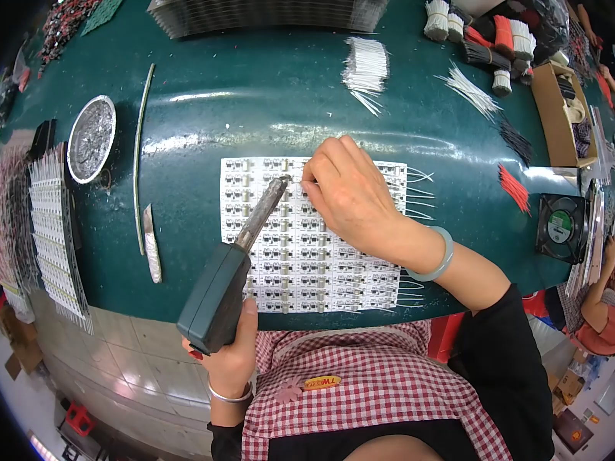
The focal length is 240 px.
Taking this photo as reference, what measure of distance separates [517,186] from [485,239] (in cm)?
12.1

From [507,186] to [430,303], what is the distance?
0.777 feet

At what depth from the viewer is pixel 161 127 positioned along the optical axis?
25.3cm

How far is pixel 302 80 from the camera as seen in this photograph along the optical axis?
25.6cm

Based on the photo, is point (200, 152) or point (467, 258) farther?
point (200, 152)

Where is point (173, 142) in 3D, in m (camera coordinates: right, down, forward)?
(-0.176, -0.113, 0.258)

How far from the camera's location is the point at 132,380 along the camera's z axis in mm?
1251

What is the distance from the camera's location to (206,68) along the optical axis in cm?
24.2

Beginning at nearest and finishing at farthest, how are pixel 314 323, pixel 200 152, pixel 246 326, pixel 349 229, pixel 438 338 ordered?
1. pixel 246 326
2. pixel 349 229
3. pixel 200 152
4. pixel 314 323
5. pixel 438 338

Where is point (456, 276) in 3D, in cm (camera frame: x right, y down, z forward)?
(17.3, 5.4, 23.4)

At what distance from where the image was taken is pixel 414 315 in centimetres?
31.4

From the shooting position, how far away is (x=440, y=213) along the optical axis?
0.291 meters

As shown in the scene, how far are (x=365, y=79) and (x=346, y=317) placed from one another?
32.0 cm

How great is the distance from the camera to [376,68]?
24.6cm

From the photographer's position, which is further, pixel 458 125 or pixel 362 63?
pixel 458 125

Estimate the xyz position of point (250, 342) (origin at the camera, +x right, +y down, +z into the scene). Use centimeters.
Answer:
(-5.5, 10.4, 20.0)

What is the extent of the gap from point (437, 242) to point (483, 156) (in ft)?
0.632

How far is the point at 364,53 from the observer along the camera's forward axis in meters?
0.240

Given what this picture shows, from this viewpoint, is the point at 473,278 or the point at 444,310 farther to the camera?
the point at 444,310

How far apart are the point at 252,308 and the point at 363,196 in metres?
0.150

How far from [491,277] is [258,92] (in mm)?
379

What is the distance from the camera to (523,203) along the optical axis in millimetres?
290

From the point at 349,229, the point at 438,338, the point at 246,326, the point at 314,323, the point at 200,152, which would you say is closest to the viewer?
the point at 246,326
